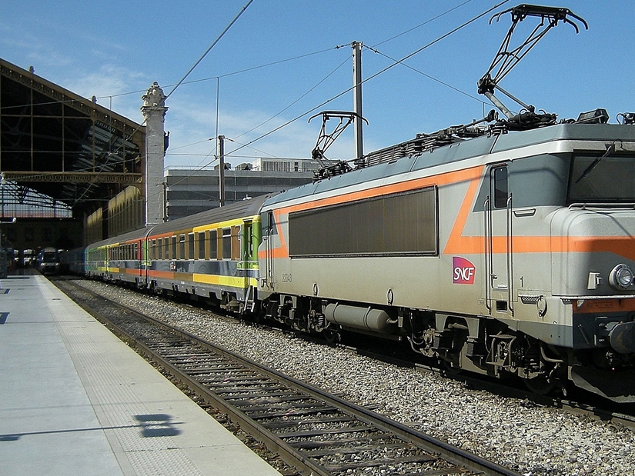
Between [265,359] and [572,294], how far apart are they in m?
7.58

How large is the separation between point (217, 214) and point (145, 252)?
518 inches

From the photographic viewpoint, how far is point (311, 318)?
1560 cm

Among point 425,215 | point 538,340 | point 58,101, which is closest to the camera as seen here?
point 538,340

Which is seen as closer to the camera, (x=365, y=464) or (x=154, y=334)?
(x=365, y=464)

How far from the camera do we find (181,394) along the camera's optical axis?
33.6 ft

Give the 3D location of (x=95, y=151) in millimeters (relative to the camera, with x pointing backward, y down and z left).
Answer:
(-49164, -5866, 14996)

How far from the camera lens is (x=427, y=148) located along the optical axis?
36.4 feet

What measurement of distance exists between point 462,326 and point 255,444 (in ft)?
10.9

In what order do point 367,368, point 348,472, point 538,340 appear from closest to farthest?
point 348,472, point 538,340, point 367,368

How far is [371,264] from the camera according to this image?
12278 millimetres

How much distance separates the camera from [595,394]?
9084mm

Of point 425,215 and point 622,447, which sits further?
point 425,215

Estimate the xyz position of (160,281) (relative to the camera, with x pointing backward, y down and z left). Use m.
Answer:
(-32.34, 1.96, 6.99)

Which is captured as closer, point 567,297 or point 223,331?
point 567,297

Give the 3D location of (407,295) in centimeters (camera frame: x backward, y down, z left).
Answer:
(-1105, 89, -139)

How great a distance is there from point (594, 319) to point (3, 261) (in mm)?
57719

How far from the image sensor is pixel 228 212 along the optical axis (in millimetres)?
22329

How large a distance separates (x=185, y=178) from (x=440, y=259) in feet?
183

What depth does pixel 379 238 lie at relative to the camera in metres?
11.9

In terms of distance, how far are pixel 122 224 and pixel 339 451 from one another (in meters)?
57.8

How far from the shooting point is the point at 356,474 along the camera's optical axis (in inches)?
262

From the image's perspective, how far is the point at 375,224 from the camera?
1205cm
